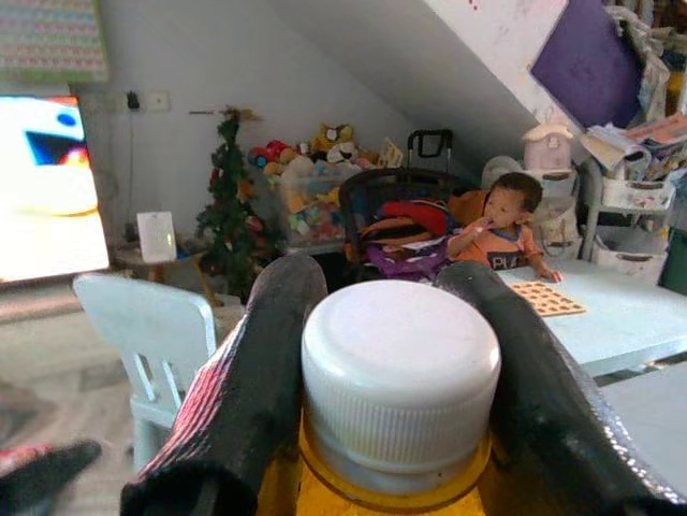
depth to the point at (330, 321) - 2.5 in.
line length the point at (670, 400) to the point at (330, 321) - 17.3 in.
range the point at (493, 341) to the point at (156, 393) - 43.0 in.
